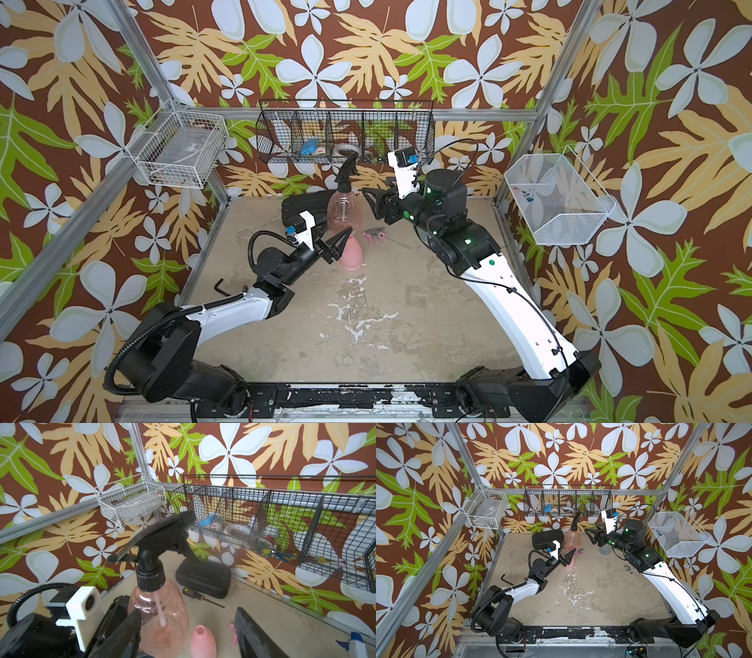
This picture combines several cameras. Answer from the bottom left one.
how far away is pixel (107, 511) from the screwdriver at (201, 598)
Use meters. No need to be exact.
0.53

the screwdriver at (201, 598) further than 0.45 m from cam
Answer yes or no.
Yes.

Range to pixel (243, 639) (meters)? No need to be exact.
0.08

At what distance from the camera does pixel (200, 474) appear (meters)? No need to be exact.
0.50

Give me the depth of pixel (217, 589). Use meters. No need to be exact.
0.54

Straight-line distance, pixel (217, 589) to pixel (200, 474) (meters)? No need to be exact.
0.43

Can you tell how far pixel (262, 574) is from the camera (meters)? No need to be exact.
0.58

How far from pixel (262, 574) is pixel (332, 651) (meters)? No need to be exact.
0.27

